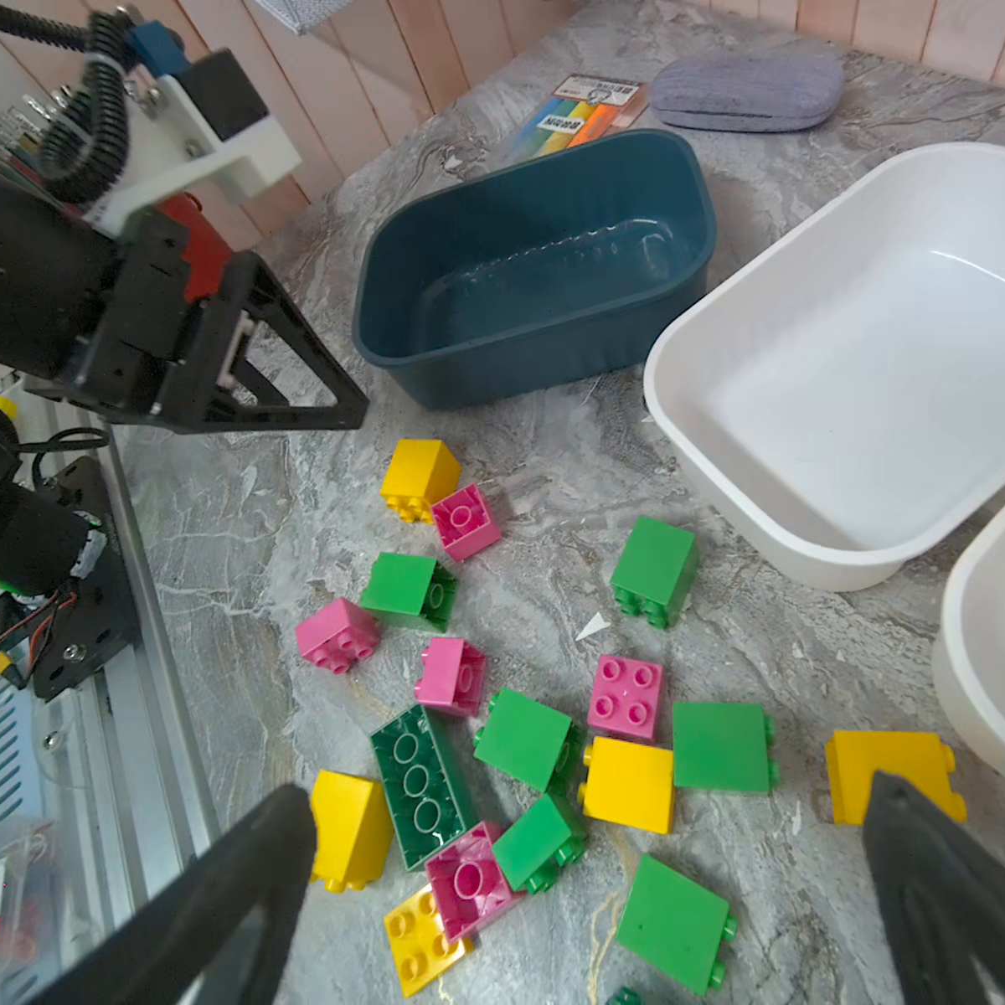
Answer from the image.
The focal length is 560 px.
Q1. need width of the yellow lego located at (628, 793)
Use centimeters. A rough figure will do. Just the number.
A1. 4

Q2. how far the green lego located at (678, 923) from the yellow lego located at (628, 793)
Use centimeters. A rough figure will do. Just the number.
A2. 5

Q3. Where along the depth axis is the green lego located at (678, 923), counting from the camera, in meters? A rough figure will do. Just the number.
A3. 0.22

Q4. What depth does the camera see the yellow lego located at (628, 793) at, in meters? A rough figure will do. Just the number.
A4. 0.25

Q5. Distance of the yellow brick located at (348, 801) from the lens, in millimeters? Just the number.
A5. 263

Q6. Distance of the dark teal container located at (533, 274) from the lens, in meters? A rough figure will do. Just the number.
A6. 0.45

